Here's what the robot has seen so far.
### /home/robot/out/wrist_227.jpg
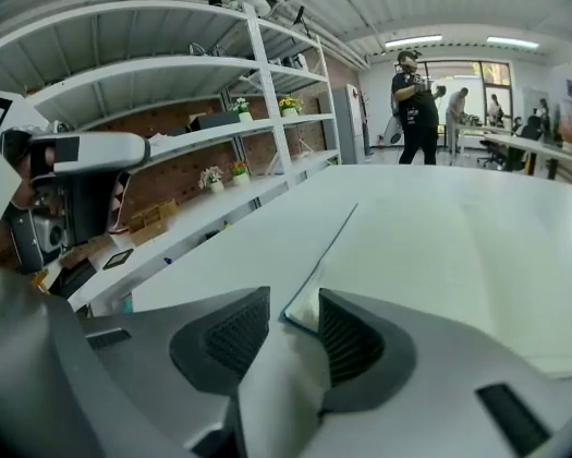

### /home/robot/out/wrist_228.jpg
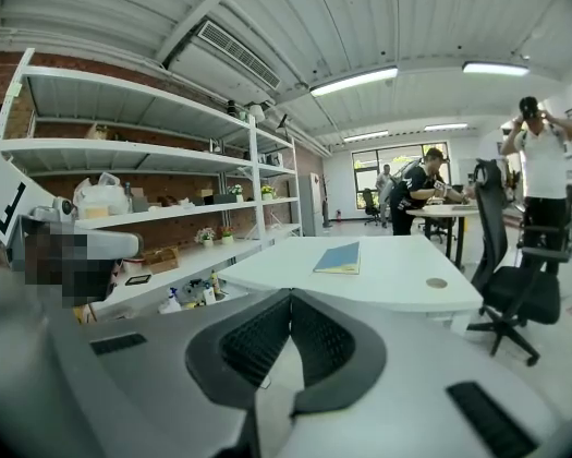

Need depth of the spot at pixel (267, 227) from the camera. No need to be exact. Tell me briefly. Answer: About 249 centimetres.
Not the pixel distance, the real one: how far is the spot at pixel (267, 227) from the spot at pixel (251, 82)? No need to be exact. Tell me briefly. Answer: approx 202 centimetres
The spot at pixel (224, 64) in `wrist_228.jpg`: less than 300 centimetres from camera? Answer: Yes.
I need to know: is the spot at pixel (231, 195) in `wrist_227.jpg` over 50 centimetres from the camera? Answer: Yes.
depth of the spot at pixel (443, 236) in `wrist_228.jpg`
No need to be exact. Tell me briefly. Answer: Around 249 centimetres.
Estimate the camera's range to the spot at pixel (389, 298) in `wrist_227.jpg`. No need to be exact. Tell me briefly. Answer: I'd say 11 centimetres.
